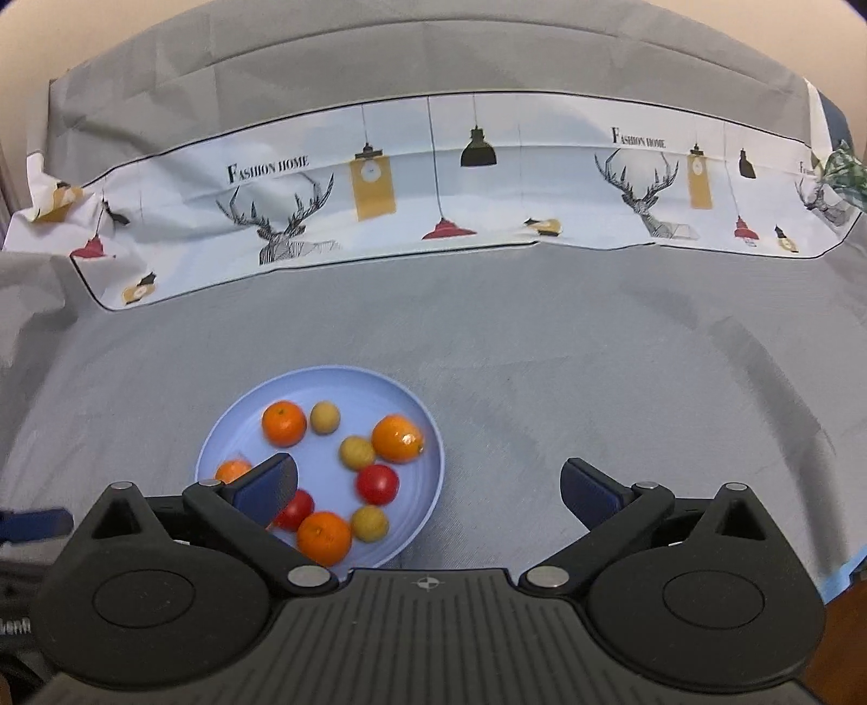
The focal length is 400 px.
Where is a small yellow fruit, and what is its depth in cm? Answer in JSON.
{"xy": [323, 415], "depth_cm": 32.9}
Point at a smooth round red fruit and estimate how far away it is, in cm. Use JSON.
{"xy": [377, 483], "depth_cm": 28.2}
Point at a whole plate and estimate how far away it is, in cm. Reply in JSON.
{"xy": [362, 395], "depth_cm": 35.7}
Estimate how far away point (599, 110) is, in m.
0.54
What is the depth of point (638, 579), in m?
0.05
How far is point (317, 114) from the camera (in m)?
0.50
